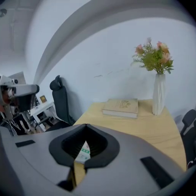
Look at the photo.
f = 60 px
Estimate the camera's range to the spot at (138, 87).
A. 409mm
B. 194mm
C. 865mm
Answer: A
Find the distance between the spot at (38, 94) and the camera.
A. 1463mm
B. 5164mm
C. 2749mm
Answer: A
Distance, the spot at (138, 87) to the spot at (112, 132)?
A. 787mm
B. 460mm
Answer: B
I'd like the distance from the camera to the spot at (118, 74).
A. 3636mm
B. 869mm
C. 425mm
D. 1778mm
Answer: C
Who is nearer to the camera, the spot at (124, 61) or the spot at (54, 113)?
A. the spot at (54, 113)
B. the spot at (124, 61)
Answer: B
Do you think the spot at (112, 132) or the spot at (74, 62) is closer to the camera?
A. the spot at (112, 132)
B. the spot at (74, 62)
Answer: A
